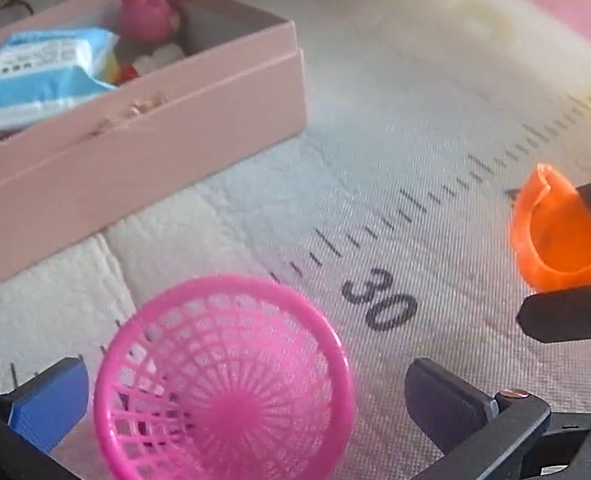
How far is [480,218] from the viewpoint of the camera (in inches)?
9.58

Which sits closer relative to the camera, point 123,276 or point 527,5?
point 123,276

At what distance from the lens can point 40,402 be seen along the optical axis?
9.9 centimetres

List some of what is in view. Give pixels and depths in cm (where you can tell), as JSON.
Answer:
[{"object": "blue wipes packet", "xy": [48, 70], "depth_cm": 24.1}, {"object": "play mat", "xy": [417, 111], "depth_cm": 31.1}, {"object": "pink toy", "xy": [147, 14], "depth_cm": 33.9}, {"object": "pink box", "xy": [132, 146], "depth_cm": 23.7}, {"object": "pink basket", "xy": [226, 390]}]

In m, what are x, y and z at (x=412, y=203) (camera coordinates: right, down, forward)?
(0.058, -0.018, 0.254)

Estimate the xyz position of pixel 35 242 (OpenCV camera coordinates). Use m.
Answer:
(-0.127, 0.002, 0.232)

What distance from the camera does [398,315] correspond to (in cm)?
20.8

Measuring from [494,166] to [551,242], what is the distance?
4.01 inches

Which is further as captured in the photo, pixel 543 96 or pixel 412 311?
pixel 543 96

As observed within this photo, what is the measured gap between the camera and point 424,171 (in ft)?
0.888

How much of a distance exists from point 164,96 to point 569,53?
11.24 inches

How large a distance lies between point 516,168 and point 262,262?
0.149 meters

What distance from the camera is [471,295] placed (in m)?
0.211

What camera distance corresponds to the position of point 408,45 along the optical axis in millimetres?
368

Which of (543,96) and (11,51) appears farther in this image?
(543,96)

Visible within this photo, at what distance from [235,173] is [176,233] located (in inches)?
2.02

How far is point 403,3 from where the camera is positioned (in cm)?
39.2

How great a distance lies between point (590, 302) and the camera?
135 mm
